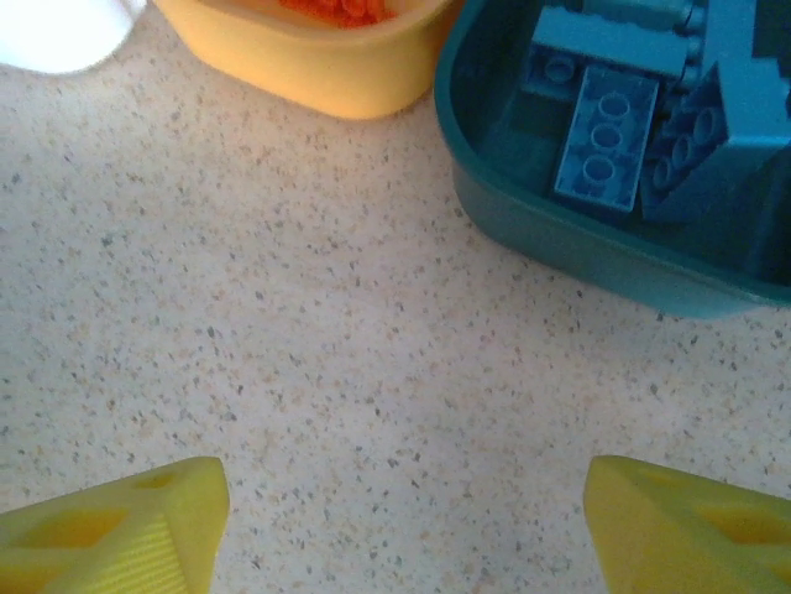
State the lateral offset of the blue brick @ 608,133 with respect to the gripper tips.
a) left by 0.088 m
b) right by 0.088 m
b

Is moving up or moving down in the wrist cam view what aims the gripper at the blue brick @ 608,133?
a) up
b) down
a

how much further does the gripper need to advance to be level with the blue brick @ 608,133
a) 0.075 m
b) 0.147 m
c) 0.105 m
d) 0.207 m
b

